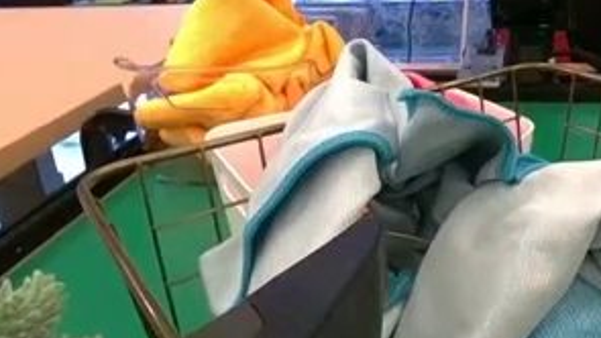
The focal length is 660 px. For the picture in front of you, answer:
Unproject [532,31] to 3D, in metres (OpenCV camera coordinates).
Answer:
(0.254, -0.151, 0.687)

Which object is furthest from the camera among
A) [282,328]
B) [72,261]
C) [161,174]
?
[161,174]

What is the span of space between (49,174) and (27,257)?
0.282 metres

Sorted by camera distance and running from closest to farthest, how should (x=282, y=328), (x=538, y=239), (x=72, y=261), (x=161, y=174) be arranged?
(x=282, y=328) → (x=538, y=239) → (x=72, y=261) → (x=161, y=174)

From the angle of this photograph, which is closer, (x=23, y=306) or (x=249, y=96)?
(x=23, y=306)

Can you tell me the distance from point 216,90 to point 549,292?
38.9 centimetres

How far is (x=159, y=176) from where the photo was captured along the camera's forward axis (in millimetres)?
618

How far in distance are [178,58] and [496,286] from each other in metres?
0.415

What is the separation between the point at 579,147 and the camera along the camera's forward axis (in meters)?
0.585

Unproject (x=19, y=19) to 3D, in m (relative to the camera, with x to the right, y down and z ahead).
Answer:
(-0.544, -0.299, 1.415)

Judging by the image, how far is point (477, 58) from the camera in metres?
0.771

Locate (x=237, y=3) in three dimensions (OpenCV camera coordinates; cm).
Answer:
(-5.1, -14.0, 57.1)

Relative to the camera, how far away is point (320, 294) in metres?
0.079

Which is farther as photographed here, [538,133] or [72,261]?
[538,133]

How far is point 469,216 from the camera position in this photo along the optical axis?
0.253 m

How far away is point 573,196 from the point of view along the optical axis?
0.770ft

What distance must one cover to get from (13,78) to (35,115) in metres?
0.188

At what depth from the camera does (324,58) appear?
0.616 m

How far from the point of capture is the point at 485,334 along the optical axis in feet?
0.750

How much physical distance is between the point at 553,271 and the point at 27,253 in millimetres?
419

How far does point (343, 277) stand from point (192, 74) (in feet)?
1.670

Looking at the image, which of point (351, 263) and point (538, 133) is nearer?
point (351, 263)

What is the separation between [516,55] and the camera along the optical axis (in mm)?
708
